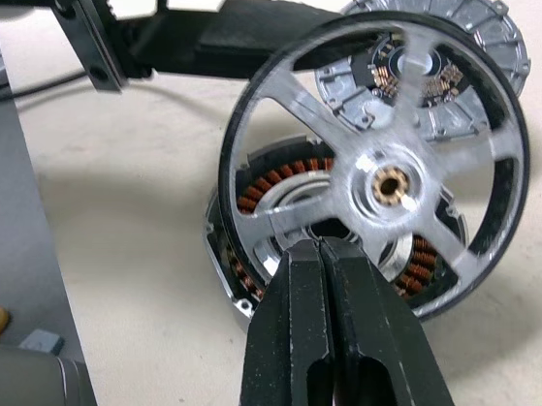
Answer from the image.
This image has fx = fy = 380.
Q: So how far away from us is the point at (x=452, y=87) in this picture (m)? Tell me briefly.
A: Relative to the camera, the point at (x=452, y=87) sits at a depth of 0.151m.
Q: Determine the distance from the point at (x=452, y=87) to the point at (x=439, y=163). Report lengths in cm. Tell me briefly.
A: The vector from the point at (x=452, y=87) to the point at (x=439, y=163) has a length of 6.8cm.
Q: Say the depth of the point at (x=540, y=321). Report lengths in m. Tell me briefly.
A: The point at (x=540, y=321) lies at roughly 0.126m from the camera.
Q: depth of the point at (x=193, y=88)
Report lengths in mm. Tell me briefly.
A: The depth of the point at (x=193, y=88) is 232mm.
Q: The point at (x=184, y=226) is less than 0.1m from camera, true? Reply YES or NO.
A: NO
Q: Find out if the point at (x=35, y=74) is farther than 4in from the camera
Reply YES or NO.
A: YES
